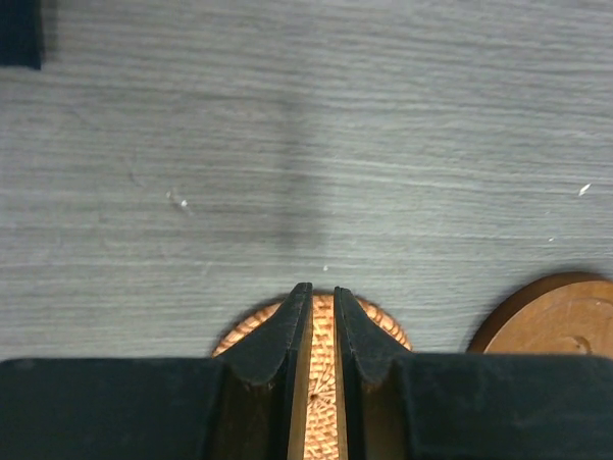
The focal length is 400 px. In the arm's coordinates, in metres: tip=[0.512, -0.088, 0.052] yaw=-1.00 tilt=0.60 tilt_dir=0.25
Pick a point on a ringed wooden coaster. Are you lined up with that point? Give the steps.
Ringed wooden coaster: pixel (320, 443)
Going straight down, the gripper lands at: (307, 264)
Offset right in the picture ~ 0.007 m
Offset up in the picture ~ -0.102 m
Picture right, in the arm's axes = (cos(yaw), sin(yaw)) = (cos(-1.00), sin(-1.00)) = (0.540, -0.841)
Picture up, in the arm's axes = (-sin(yaw), cos(yaw)) = (0.841, 0.540)
Move = offset right * picture right + offset up * picture up = 0.007 * (0.540, -0.841) + (-0.102) * (0.841, 0.540) = (-0.082, -0.061) m
New position = tip + move = (0.512, -0.088) + (-0.082, -0.061) = (0.430, -0.149) m
Distance to move = sqrt((-0.082)**2 + (-0.061)**2) = 0.102 m
Lined up (within 0.02 m)? 0.102 >= 0.02, so no
